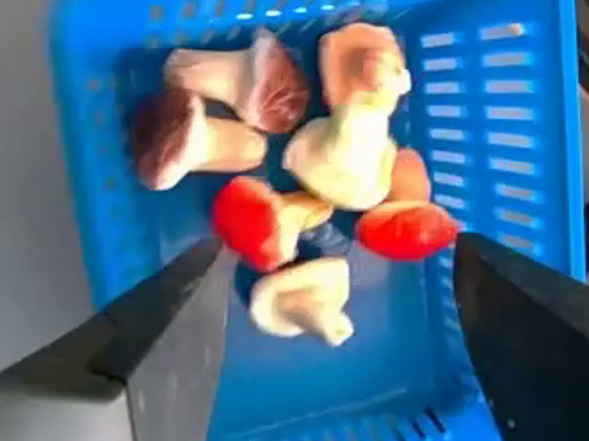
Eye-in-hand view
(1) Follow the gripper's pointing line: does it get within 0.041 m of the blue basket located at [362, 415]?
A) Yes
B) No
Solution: B)
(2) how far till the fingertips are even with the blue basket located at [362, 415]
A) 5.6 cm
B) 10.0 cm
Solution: A)
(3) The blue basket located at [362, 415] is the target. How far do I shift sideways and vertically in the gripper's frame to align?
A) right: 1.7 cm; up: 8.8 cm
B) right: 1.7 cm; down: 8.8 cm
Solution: B)
